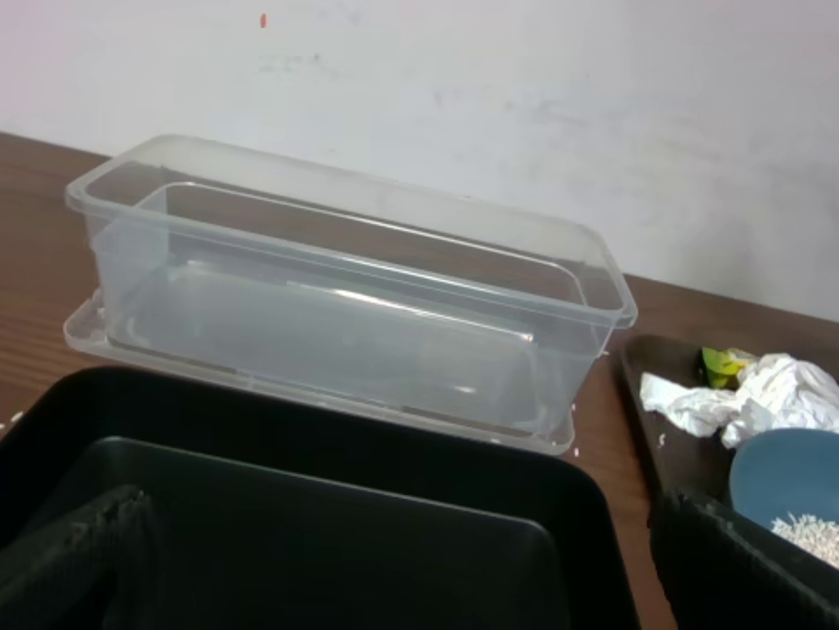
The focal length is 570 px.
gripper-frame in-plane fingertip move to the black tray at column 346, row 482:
2.9 cm left; 13.7 cm down
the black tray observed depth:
29.8 cm
